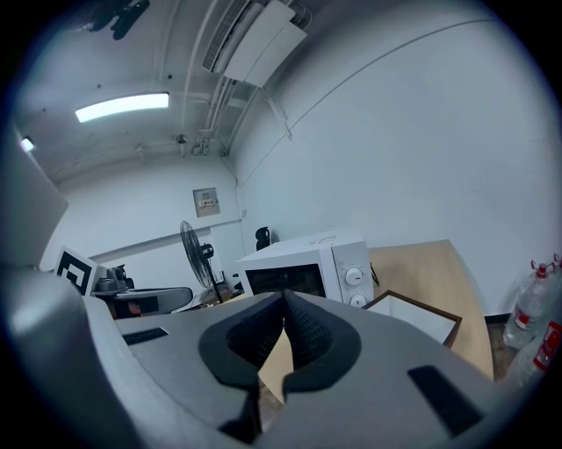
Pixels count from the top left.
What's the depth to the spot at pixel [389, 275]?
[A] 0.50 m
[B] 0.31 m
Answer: A
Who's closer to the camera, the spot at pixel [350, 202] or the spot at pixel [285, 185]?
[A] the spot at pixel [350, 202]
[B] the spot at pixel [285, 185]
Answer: A
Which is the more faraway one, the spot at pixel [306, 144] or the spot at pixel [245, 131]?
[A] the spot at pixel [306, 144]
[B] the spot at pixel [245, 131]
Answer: B
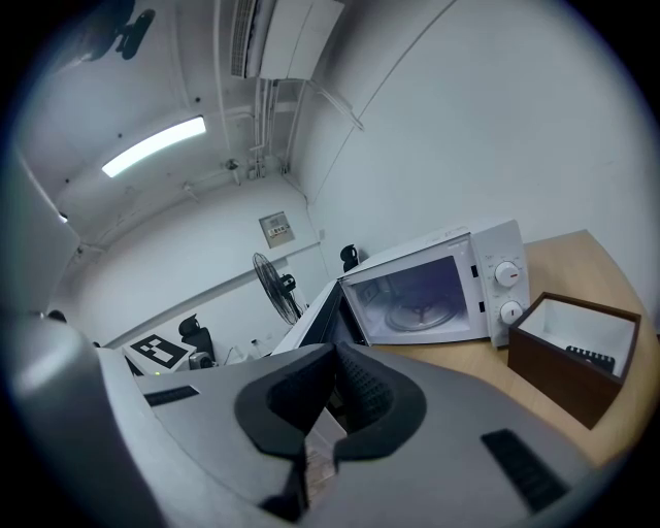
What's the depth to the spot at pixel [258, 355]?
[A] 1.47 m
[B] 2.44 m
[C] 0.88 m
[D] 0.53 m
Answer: B
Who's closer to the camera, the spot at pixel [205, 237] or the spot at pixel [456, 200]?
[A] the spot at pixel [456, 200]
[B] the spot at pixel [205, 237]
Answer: A
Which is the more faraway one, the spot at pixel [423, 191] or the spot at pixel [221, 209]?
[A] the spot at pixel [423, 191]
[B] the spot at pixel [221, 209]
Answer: B
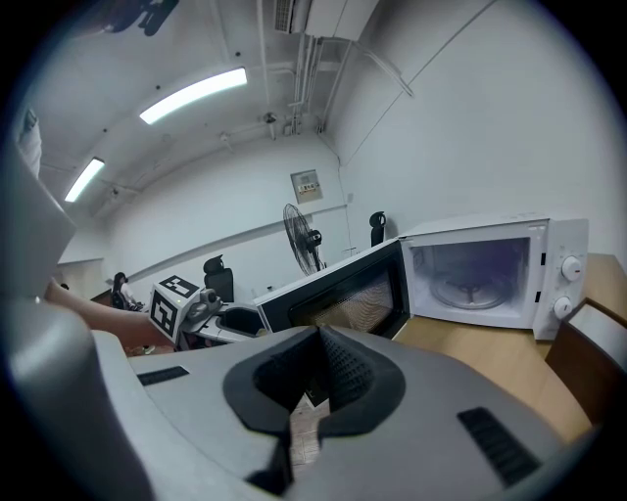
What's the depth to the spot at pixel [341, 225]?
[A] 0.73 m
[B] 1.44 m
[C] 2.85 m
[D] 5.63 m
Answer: C
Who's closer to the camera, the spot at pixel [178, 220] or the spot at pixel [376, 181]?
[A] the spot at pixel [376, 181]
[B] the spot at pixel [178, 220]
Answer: A
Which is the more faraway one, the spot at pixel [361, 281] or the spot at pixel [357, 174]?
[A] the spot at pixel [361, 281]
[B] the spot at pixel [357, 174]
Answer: B
